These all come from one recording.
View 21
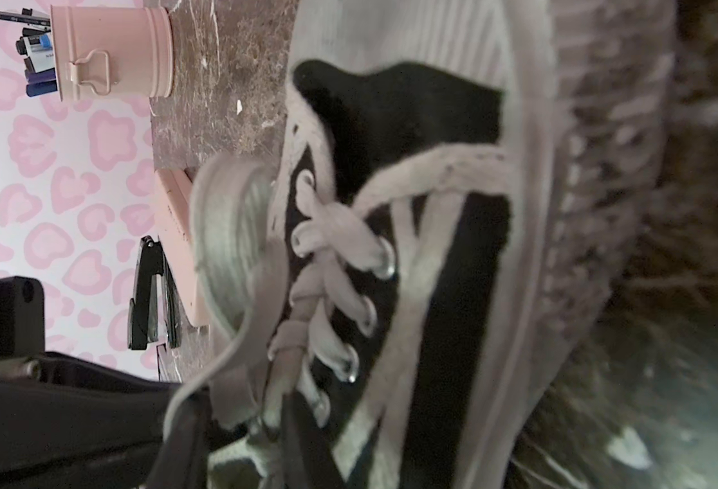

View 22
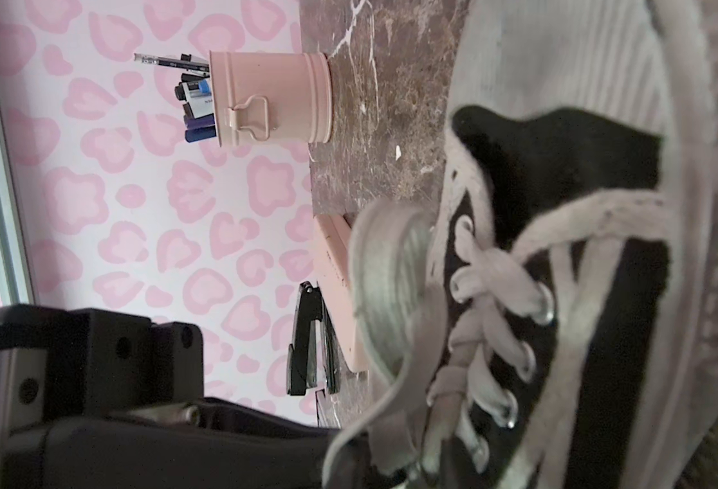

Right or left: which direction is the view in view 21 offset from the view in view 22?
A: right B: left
A
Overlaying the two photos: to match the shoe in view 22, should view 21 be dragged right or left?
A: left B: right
B
